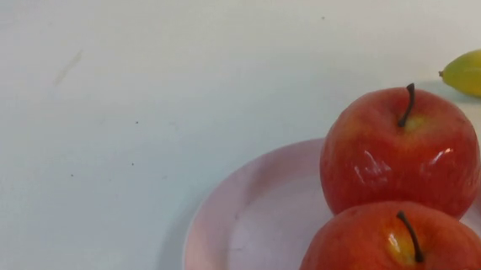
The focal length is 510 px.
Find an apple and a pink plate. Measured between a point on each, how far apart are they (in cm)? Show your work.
Apple: pixel (401, 144), depth ~ 22.7 cm
Pink plate: pixel (253, 228), depth ~ 29.8 cm
Difference across the image ~ 7.9 cm
Depth difference = 29.8 - 22.7 = 7.1 cm
Total distance = sqrt(difference across the image**2 + depth difference**2) = sqrt(7.9**2 + 7.1**2) = 10.6 cm
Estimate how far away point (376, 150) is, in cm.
22.9
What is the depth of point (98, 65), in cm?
46.7
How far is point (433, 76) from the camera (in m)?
0.411
